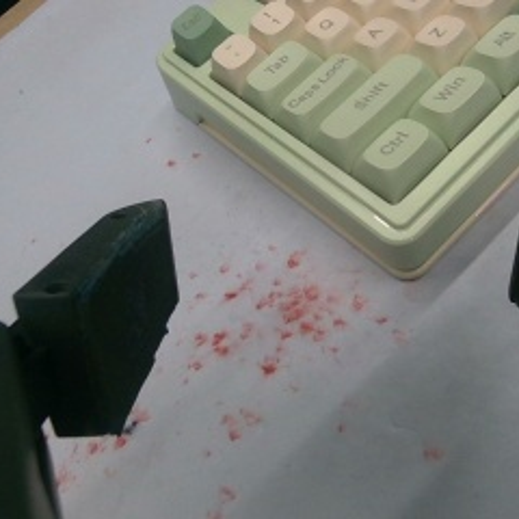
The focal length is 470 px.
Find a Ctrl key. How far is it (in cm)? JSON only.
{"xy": [398, 161], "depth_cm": 12.6}
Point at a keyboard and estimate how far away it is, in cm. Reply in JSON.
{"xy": [392, 102], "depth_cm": 13.6}
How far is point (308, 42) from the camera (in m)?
0.163
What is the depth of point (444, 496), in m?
0.111
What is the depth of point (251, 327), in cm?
15.0
